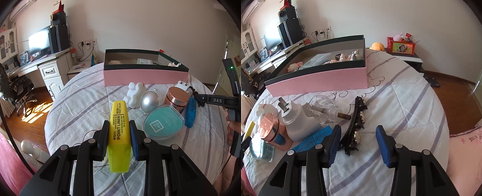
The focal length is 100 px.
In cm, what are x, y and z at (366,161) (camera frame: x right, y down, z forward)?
(0.6, 7.5, 9.9)

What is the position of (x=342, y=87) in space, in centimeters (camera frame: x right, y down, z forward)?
(-3.7, -2.0, 18.8)

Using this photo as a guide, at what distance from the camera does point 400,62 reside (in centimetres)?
25.2

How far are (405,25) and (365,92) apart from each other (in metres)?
1.349

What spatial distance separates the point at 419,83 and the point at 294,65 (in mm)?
363

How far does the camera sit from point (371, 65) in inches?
9.53

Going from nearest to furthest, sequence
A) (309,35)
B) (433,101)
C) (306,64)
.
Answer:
(433,101) < (306,64) < (309,35)

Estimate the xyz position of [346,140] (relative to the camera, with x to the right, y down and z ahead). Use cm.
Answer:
(-1.8, 5.2, 11.3)

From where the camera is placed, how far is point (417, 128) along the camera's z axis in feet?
0.392

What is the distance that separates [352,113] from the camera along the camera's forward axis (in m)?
0.149

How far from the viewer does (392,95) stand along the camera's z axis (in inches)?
6.59

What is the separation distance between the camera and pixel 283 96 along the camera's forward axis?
20.2 centimetres

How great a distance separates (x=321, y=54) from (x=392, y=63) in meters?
0.209

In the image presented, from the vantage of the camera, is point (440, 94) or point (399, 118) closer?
point (399, 118)

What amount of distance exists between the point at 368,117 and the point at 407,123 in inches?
2.34

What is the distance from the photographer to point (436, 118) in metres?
0.126

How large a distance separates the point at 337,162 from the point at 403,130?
3.77 inches

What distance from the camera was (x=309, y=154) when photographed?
60 millimetres

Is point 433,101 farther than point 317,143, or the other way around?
point 433,101

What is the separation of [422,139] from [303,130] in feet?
0.533

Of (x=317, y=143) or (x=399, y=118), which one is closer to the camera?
(x=317, y=143)

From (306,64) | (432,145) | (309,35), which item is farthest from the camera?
(309,35)

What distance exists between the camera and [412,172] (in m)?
0.080
